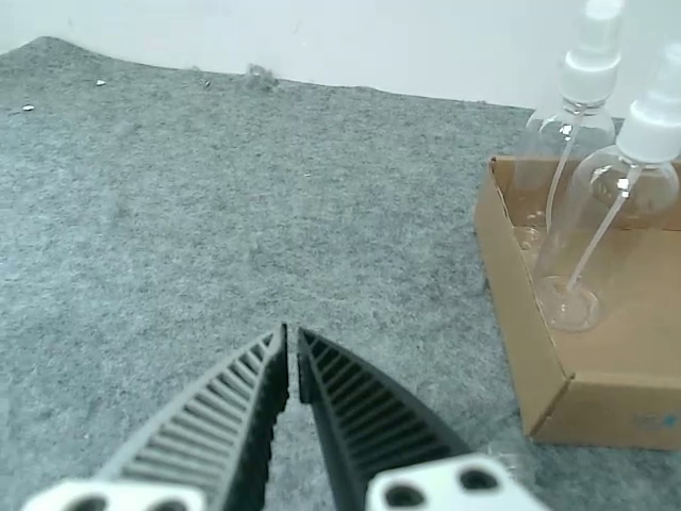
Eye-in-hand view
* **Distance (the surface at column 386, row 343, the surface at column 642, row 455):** 14.4 cm.
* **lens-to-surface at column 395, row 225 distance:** 38.3 cm.
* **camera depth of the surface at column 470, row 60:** 49.8 cm.
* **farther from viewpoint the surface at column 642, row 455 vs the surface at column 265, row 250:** The surface at column 265, row 250.
